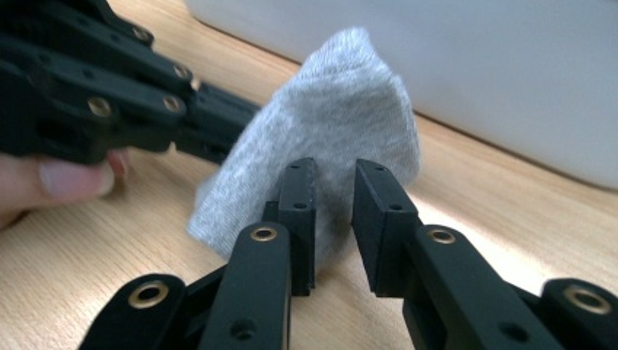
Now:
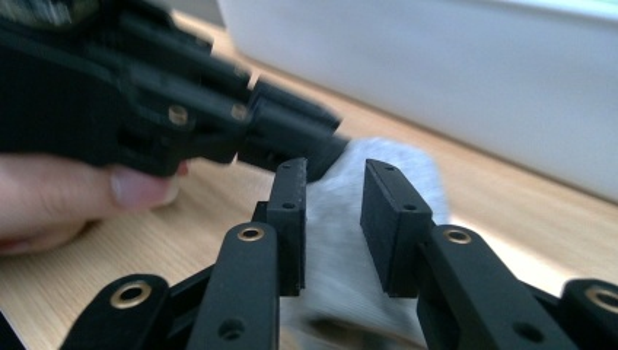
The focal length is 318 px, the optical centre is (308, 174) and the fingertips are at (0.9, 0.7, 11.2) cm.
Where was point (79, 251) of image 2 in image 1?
[15, 235]
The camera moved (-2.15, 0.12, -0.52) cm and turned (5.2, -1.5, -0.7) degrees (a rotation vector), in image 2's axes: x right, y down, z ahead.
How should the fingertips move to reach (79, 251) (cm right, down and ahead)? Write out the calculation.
In image 1: (15, 235)
Lens distortion: small
With the camera's turn undone = (15, 235) rotated by (-5.2, 1.5, 0.7) degrees = (23, 260)
Shift in x = 23 - 79 = -56 px
Pixels from centre = 23 - 308 = -285 px
Depth = (focal length × move right - pixels from centre × move ahead) / shift = (318 × (-2.15) - (-285) × (-0.52)) / (-56) = (-683.7 - 148.2) / (-56) = -831.9 / (-56) = 14.9 cm
Right of the camera ≈ -10.9 cm
Down from the camera ≈ 3.6 cm
From the fingertips = (right, down, depth) - fingertips = (-10.9, 3.6, 14.9) - (0.9, 0.7, 11.2) = (-11.8, 2.9, 3.7) cm
Between the fingers? no
